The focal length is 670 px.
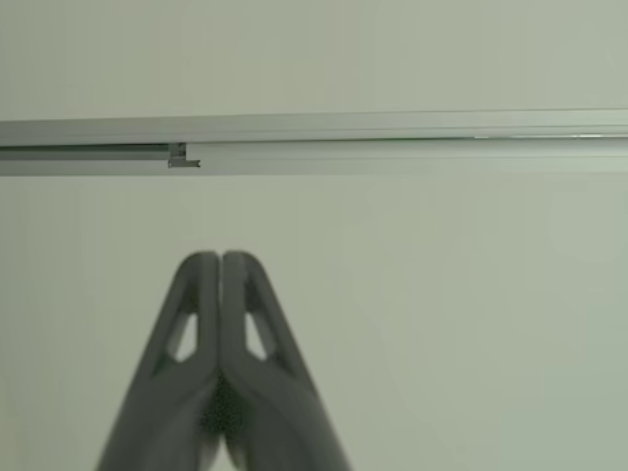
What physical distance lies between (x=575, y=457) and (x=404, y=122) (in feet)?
1.801

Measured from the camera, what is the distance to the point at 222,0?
657 millimetres

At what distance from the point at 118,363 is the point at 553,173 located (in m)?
0.563

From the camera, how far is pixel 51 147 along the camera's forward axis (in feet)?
2.312

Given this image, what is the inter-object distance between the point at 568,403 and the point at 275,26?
61.6cm

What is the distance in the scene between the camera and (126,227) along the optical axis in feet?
2.487

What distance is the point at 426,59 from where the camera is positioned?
0.702 metres

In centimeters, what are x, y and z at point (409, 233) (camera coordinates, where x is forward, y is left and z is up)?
(79.1, -10.7, 0.2)

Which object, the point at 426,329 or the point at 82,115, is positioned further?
the point at 426,329

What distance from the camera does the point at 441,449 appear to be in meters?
0.939

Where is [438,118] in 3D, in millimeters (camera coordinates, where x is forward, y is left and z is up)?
(726, -128, 123)

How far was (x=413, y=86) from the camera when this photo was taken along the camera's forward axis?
2.342 ft

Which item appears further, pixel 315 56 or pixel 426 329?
pixel 426 329

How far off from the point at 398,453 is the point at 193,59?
0.591 meters

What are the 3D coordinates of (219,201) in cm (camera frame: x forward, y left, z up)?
(75.3, 10.8, 3.7)

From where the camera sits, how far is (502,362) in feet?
2.894

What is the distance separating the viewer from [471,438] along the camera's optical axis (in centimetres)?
93.4

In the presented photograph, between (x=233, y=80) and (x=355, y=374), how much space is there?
0.406m

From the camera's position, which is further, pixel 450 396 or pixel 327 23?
pixel 450 396

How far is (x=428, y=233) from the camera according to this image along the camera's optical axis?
793 mm

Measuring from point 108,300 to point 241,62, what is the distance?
330 millimetres
